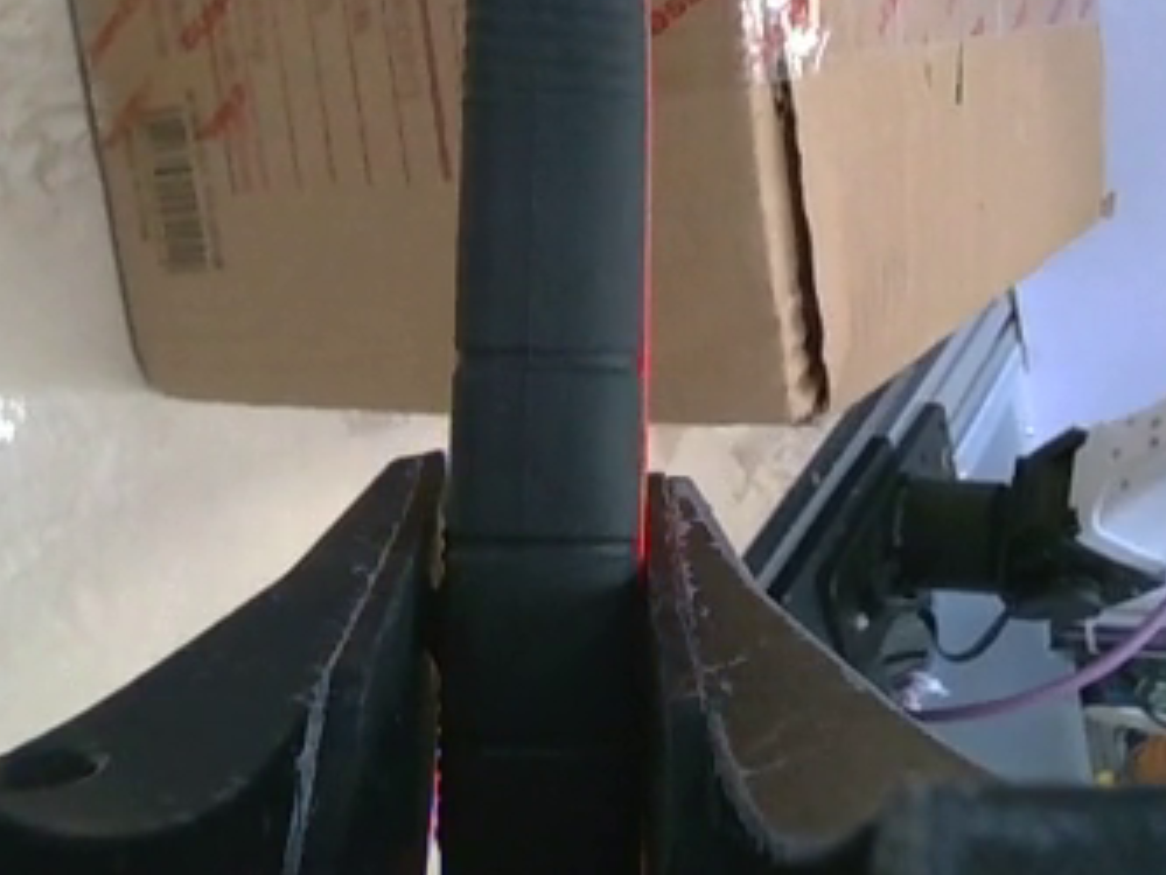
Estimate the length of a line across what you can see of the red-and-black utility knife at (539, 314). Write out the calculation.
Actual span: about 1.7 cm
Edge pixels: (456, 314), (645, 316)
Span in pixels = sqrt((645 - 456)^2 + (316 - 314)^2) = 189 px
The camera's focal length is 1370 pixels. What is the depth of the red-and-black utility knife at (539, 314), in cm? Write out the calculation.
Depth = focal length * actual span / span in pixels = 1370 * 1.7 / 189 = 12.3 cm
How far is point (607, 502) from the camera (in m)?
0.117
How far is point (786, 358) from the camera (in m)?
0.258
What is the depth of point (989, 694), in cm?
90.7
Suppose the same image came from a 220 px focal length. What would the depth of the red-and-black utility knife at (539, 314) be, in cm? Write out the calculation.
Depth = focal length * actual span / span in pixels = 220 * 1.7 / 189 = 2.0 cm
